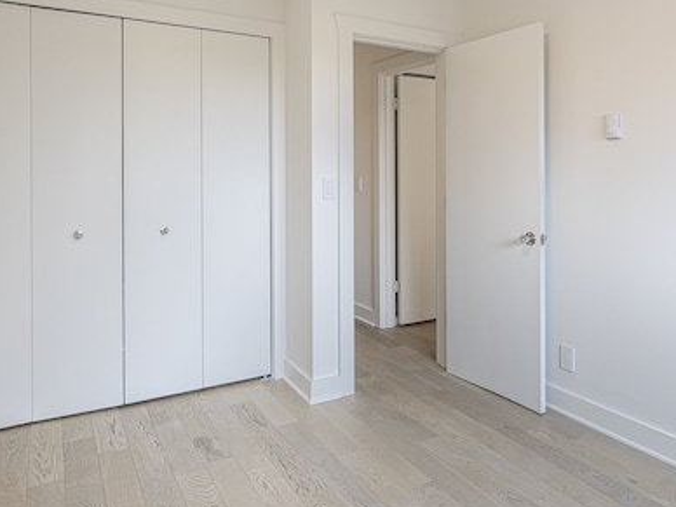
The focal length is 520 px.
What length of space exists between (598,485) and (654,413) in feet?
1.58

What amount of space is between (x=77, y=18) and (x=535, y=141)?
7.65ft

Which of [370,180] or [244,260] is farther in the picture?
[370,180]

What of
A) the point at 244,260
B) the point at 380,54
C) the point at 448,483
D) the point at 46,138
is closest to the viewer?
the point at 448,483

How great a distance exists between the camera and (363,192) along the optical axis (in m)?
4.36

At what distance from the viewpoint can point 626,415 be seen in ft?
7.92

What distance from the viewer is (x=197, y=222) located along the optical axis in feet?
9.45

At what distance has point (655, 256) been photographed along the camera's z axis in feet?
7.33

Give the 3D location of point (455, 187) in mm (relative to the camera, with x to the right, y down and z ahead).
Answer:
(711, -404, 3103)

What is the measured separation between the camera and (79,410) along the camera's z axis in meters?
2.71

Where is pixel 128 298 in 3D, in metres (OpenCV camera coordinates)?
(-1.08, 0.23, 2.75)

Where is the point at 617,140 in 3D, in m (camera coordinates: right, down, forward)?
(1.29, -0.52, 2.33)

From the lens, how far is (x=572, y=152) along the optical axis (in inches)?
100

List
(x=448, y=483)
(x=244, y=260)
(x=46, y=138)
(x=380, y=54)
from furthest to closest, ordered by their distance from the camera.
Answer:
(x=380, y=54) → (x=244, y=260) → (x=46, y=138) → (x=448, y=483)

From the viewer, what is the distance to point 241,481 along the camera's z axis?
2.14 meters

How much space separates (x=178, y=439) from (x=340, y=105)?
6.02 feet

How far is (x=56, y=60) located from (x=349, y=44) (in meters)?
1.44

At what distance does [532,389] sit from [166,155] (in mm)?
2267

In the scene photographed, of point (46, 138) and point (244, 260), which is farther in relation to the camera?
point (244, 260)

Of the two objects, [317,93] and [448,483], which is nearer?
[448,483]

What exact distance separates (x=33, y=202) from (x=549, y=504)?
255 centimetres

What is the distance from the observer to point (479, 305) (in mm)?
3017

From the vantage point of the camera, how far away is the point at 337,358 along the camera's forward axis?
2.93 metres
